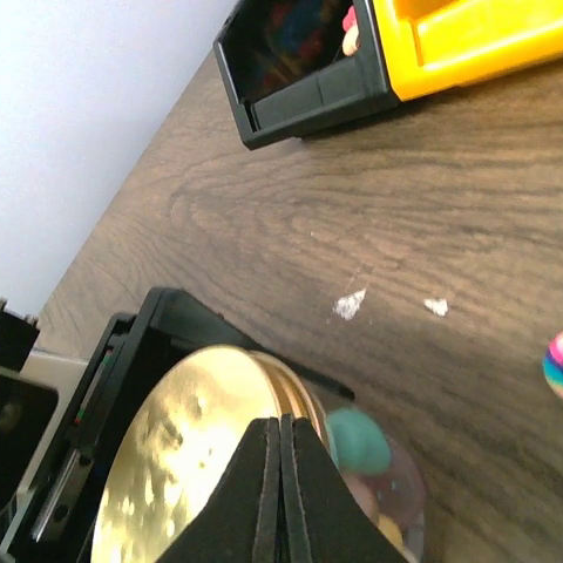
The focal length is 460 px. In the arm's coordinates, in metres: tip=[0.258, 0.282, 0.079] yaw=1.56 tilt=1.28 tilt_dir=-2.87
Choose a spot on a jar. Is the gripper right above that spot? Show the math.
Jar: pixel (183, 436)
Spot straight below the gripper: (443, 517)
Gap right in the image ≈ -0.041 m
Gap up in the image ≈ 0.015 m
Image right, in the arm's axes = (cos(yaw), sin(yaw)) = (cos(1.56), sin(1.56)) = (0.011, 1.000)
Image up, in the arm's axes = (-sin(yaw), cos(yaw)) = (-1.000, 0.011)
Move = gap right × image right + gap up × image up = -0.041 × (0.011, 1.000) + 0.015 × (-1.000, 0.011) = (-0.015, -0.041) m
New position = tip + move = (0.258, 0.282) + (-0.015, -0.041) = (0.243, 0.241) m
Length of the move = √((-0.015)² + (-0.041)²) = 0.044 m
Lined up (within 0.02 m)? 0.044 ≥ 0.02, so no
